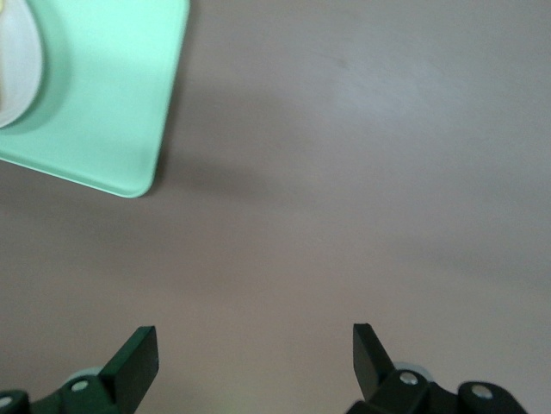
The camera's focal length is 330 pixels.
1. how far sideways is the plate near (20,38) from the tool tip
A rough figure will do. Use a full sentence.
To line the gripper up with the plate near (20,38), it needs to move 0.28 m left.
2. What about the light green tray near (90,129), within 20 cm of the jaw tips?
Nope
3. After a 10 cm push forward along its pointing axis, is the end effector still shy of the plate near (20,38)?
Yep
